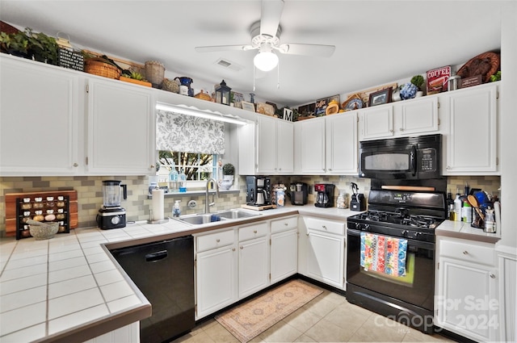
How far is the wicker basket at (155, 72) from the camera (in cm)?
226.4
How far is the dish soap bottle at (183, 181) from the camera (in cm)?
278.2
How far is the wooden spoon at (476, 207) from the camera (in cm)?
214.6
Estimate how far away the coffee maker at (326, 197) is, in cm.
329.7
